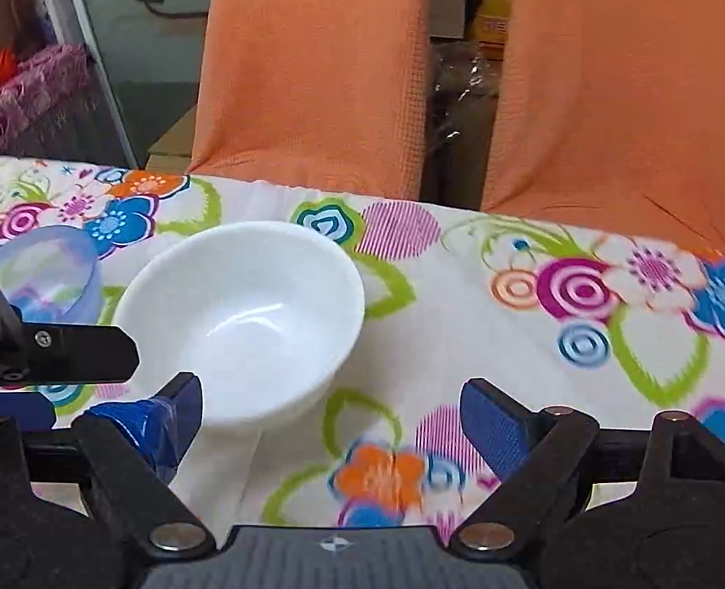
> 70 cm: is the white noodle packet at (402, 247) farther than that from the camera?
I can't find the white noodle packet in this picture.
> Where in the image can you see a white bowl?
(241, 319)
